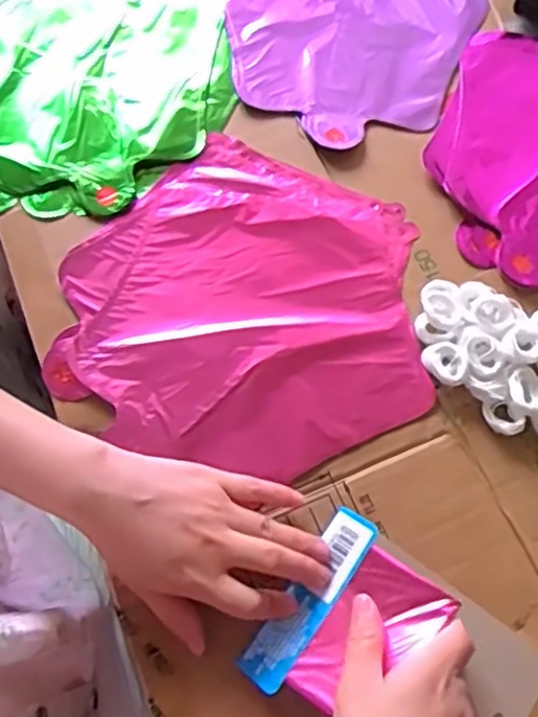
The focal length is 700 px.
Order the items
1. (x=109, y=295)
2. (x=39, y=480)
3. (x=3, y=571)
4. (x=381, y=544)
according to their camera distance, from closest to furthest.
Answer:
(x=39, y=480), (x=381, y=544), (x=109, y=295), (x=3, y=571)

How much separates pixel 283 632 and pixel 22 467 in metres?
0.18

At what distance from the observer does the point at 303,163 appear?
542 millimetres

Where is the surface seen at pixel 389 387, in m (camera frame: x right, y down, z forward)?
(0.082, 0.019, 0.483)

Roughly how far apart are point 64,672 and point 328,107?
0.46 meters

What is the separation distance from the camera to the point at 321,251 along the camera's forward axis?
512mm

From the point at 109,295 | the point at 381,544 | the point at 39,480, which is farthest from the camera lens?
the point at 109,295

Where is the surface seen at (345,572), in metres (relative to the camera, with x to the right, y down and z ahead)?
(0.046, 0.130, 0.435)

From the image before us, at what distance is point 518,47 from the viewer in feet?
1.98

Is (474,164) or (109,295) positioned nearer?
(109,295)

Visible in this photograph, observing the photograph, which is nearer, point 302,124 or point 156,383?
point 156,383

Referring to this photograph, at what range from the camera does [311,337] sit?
489 mm

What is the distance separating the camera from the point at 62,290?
1.616ft

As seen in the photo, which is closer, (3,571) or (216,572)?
(216,572)

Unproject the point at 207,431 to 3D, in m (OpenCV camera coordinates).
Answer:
(-0.041, 0.048, 0.464)

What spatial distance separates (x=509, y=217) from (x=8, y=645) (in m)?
0.44

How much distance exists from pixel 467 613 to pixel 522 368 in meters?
0.16

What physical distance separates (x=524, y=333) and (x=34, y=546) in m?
0.41

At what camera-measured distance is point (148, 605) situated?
0.42 metres

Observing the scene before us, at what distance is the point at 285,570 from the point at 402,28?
467mm

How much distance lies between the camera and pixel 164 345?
48.1cm

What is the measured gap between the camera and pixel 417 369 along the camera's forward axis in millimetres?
488

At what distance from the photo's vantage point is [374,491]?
463mm
